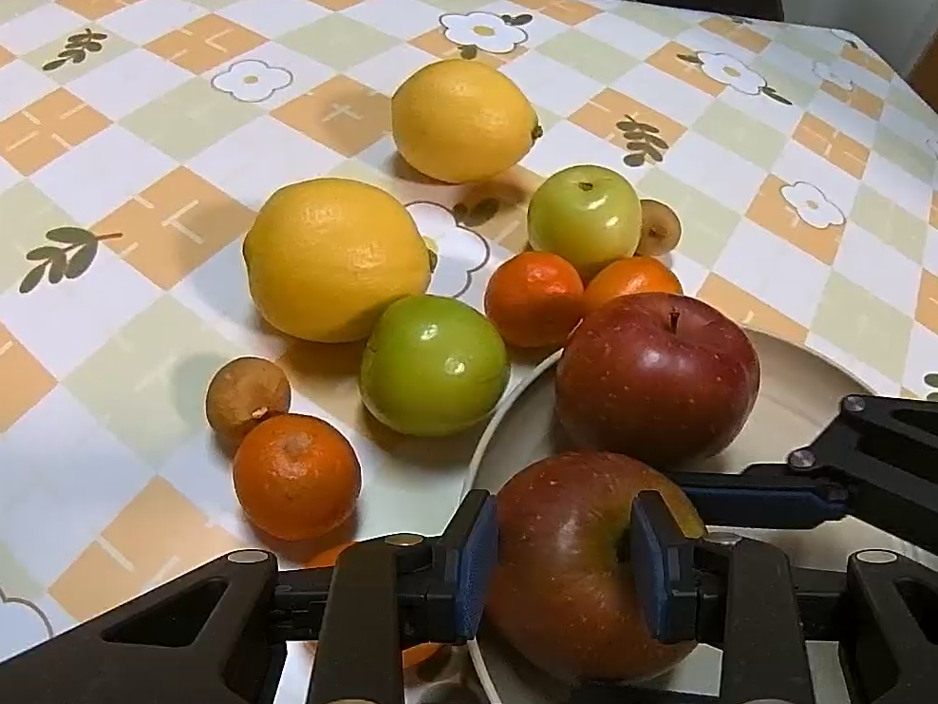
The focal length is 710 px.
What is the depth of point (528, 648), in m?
0.157
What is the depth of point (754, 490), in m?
0.196
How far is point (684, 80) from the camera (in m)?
0.455
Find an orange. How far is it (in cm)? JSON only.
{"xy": [296, 472], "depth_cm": 18.8}
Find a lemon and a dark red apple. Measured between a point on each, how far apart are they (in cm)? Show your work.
Lemon: at (333, 250), depth ≈ 21.9 cm
Dark red apple: at (655, 373), depth ≈ 20.7 cm
Gap in the image plane ≈ 10.8 cm
Depth gap = 21.9 - 20.7 = 1.2 cm
Straight-line distance = √(gap in the image plane² + depth gap²) = √(10.8² + 1.2²) = 10.9 cm
